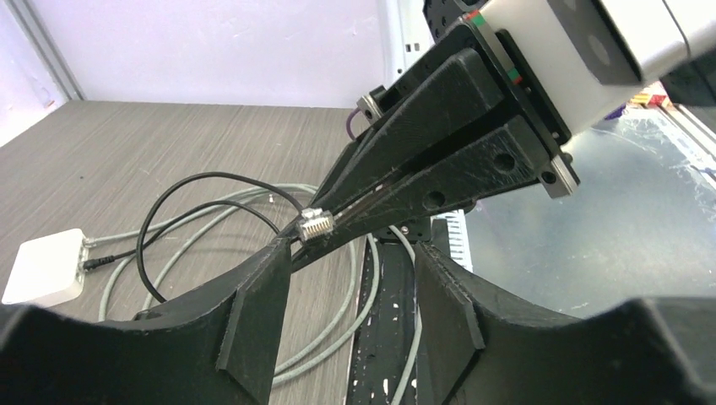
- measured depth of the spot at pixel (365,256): 46cm
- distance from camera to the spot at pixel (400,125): 14cm
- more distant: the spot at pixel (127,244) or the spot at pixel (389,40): The spot at pixel (127,244)
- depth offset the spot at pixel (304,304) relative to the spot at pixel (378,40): -27cm
